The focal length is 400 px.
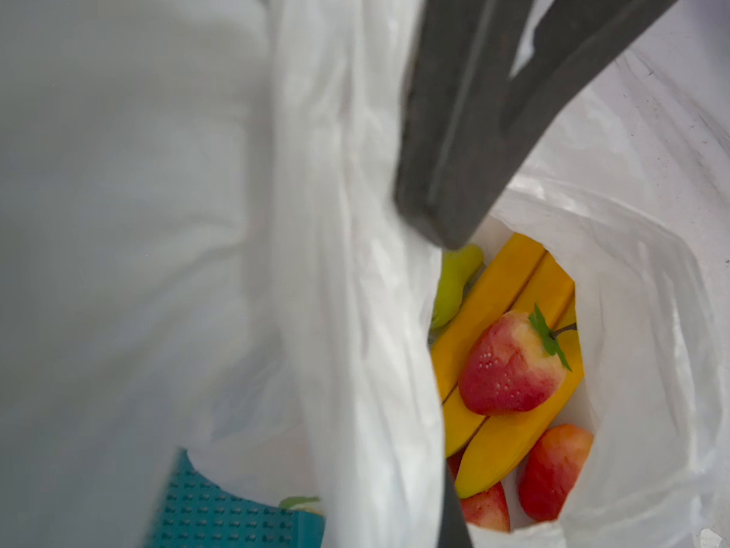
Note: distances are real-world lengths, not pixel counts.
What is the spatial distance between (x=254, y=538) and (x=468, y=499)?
7.26 inches

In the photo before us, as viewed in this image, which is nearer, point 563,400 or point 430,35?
point 430,35

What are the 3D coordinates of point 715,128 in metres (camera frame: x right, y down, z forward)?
(0.319, -0.123, 0.312)

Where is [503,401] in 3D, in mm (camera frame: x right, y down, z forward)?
(97, 83, 268)

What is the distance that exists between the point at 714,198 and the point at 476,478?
29.7 centimetres

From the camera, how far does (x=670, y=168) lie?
1.037 ft

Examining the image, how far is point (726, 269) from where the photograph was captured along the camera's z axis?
0.937 feet

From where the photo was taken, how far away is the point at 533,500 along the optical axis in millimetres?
268

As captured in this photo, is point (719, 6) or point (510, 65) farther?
point (719, 6)

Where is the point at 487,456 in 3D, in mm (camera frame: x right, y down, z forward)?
(91, 123, 284)

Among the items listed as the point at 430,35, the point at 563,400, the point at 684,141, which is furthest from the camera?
the point at 684,141

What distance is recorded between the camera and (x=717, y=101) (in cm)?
31.6

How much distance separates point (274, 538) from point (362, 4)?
15.19 inches

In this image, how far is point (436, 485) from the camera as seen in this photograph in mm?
67

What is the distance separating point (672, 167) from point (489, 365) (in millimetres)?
243

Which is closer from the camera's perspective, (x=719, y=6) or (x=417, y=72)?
(x=417, y=72)

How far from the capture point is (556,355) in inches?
9.92

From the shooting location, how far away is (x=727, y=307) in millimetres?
280

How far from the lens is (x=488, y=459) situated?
28.3 cm

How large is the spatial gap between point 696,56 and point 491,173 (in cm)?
44.3

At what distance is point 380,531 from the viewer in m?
0.063

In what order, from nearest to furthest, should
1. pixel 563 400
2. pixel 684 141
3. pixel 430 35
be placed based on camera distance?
1. pixel 430 35
2. pixel 563 400
3. pixel 684 141

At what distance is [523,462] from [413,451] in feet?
0.908
